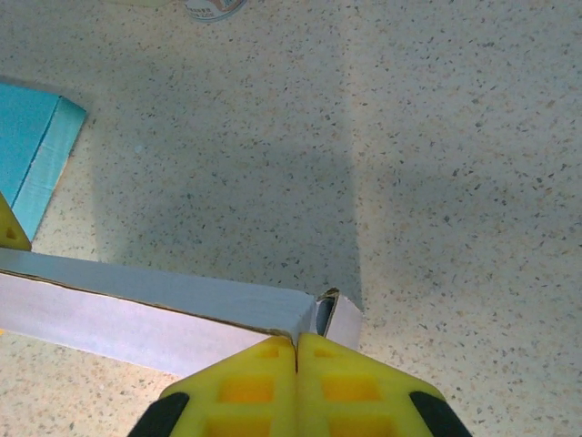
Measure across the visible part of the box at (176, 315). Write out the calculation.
Real span ~ 2.8 cm
Edge pixels: (170, 372), (182, 274)
Apparent span = sqrt((182 - 170)**2 + (372 - 274)**2) = 99 px
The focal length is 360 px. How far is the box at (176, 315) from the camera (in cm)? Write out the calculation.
Distance from the camera = focal length * real span / apparent span = 360 * 2.8 / 99 = 10.2 cm
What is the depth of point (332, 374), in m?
0.07
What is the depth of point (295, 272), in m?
0.24
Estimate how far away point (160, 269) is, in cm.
27.4
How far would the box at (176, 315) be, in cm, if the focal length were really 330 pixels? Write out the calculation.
Distance from the camera = focal length * real span / apparent span = 330 * 2.8 / 99 = 9.3 cm
